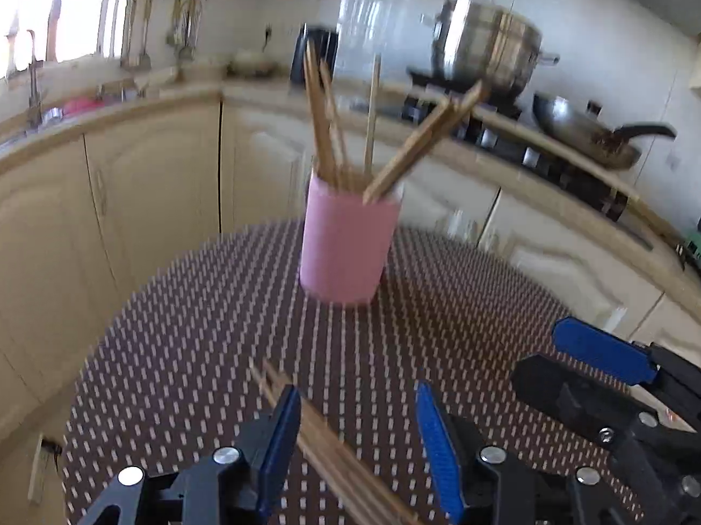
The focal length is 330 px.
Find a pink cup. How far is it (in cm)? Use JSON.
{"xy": [346, 234], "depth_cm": 26.3}
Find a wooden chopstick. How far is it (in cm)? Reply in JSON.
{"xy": [325, 171], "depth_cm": 27.5}
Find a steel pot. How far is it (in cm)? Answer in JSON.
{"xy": [486, 42], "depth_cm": 54.3}
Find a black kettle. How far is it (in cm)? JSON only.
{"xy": [325, 40], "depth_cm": 79.3}
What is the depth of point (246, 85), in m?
0.852
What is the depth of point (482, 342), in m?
0.316
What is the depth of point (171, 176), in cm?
79.7
